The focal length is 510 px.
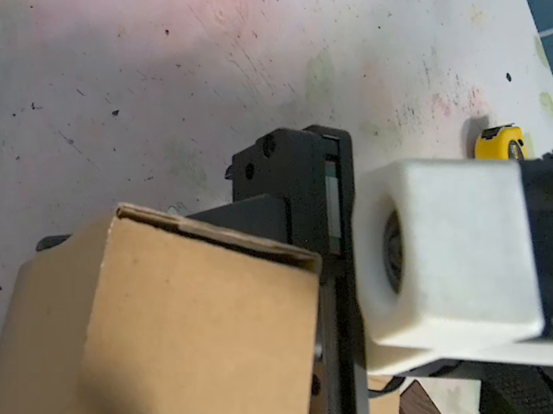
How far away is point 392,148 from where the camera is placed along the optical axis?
1.508 feet

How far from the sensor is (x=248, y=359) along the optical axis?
122 mm

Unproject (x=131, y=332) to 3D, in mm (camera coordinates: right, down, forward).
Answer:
(-30, 25, 105)

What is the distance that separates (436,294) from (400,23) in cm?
42.8

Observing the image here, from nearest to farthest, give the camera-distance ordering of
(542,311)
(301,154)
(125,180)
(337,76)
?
(542,311) → (301,154) → (125,180) → (337,76)

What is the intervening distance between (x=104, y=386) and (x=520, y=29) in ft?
2.151

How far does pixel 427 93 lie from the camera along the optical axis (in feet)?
1.669

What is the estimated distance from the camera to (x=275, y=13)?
1.236 feet

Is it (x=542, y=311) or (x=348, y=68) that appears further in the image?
(x=348, y=68)

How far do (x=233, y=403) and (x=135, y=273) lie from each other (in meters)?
0.034

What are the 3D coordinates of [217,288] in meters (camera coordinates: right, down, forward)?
(-0.014, 0.017, 0.119)

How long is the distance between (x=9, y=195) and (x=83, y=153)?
0.154 ft

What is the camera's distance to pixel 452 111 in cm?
53.4

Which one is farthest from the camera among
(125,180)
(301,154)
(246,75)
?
(246,75)

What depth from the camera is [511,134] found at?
0.539 m

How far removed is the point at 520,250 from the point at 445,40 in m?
0.473

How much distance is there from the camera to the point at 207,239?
0.127 m

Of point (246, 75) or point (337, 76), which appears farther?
point (337, 76)

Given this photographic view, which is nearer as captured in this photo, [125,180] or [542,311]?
[542,311]

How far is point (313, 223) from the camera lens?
177 millimetres

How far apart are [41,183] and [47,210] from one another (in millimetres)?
13

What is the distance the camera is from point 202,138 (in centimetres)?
31.6

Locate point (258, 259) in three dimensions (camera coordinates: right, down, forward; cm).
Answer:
(-0.6, 1.2, 12.7)
